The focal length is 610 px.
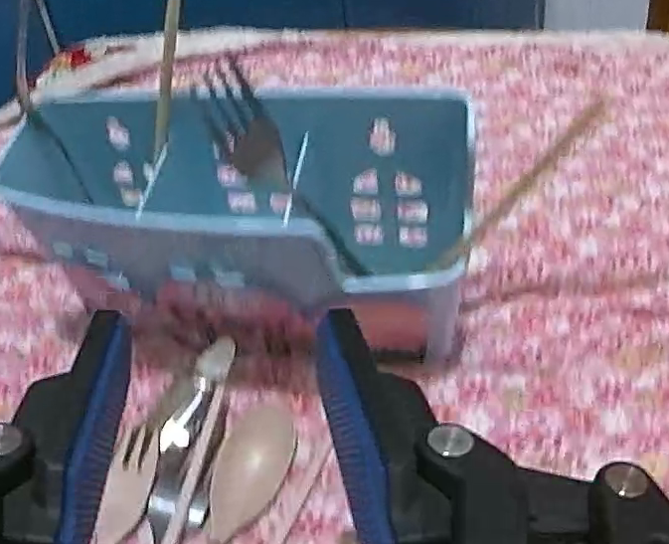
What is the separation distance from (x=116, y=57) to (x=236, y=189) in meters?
0.285

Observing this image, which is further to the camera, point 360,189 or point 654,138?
point 654,138

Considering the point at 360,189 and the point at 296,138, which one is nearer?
the point at 296,138

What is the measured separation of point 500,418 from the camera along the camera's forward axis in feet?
0.812

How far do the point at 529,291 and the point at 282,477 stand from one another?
0.155 metres

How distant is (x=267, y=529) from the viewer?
224mm

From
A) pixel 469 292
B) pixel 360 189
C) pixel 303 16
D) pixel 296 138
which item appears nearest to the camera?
pixel 296 138

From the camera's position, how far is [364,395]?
100 mm

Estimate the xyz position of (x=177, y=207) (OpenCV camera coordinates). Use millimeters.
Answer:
(-70, -29, 267)

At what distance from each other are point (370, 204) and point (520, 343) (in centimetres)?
10.1

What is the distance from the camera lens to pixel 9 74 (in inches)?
23.04

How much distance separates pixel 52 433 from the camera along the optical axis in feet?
0.271

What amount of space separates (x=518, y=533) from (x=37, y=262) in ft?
1.195

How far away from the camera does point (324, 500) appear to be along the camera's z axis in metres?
0.231

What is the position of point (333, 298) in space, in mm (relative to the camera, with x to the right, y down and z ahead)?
(0, 10, 227)

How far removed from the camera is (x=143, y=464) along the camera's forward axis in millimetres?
245

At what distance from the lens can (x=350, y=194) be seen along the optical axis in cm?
27.3

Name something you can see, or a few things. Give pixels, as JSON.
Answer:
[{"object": "blue caddy", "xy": [249, 219]}]
